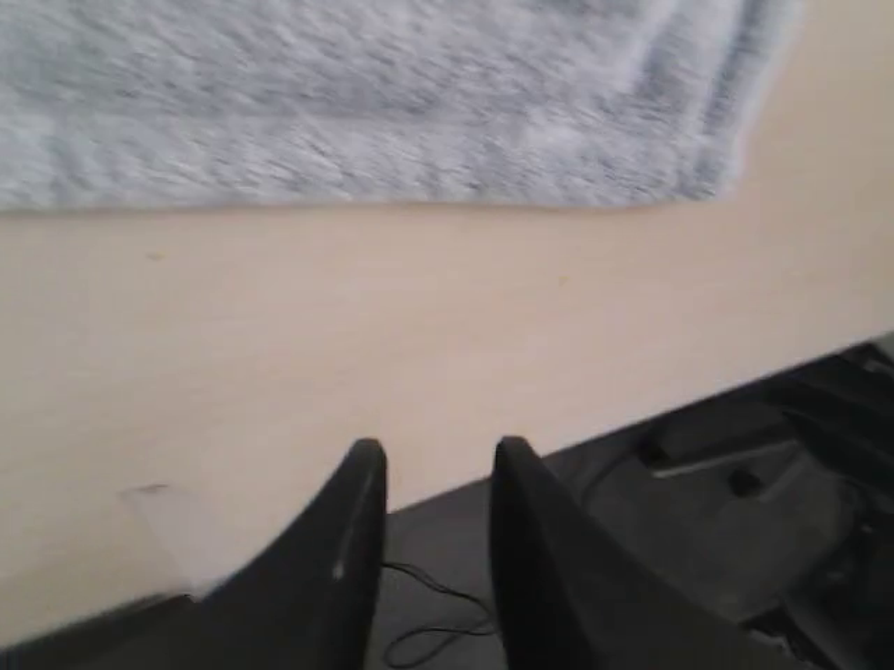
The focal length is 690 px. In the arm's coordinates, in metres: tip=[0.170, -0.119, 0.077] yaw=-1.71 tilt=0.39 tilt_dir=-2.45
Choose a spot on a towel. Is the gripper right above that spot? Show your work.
Towel: at (141, 103)
Spot straight below the gripper: (347, 243)
Offset right in the picture ≈ -0.042 m
Offset up in the picture ≈ 0.044 m
Picture right, in the arm's axes = (cos(yaw), sin(yaw)) = (cos(-1.71), sin(-1.71)) = (-0.139, -0.990)
Picture up, in the arm's axes = (-sin(yaw), cos(yaw)) = (0.990, -0.139)
Move = offset right * picture right + offset up * picture up = -0.042 * (-0.139, -0.990) + 0.044 * (0.990, -0.139) = (0.049, 0.035) m
Target = tip + move = (0.170, -0.119) + (0.049, 0.035) = (0.219, -0.084) m
Length of the move = sqrt(0.049^2 + 0.035^2) = 0.060 m
Lined up (within 0.02 m)? 0.060 >= 0.02, so no
